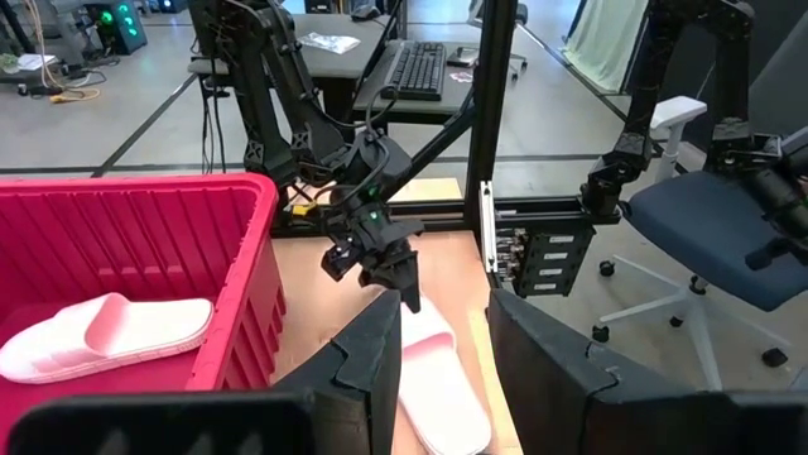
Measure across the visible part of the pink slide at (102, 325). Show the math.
True size ≈ 9.4 cm
Endpoints: (96, 298), (113, 368)
Size in the image = √((113 − 96)² + (368 − 298)²) = 72 px
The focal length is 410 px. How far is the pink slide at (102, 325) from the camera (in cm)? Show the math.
Depth = focal length × true size / size in the image = 410 × 9.4 / 72 = 53.5 cm
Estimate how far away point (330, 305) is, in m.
0.62
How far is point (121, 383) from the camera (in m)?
0.50
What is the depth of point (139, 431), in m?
0.04
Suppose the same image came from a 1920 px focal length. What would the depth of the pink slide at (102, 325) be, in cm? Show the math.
Depth = focal length × true size / size in the image = 1920 × 9.4 / 72 = 250.7 cm
